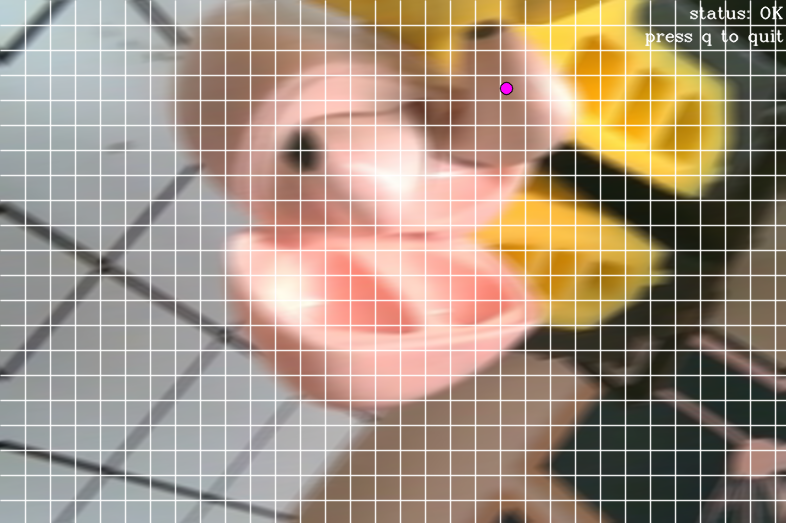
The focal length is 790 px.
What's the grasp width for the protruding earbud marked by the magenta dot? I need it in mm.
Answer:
14 millimeters.
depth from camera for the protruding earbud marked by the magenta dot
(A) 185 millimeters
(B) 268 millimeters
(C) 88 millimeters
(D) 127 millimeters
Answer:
(C)
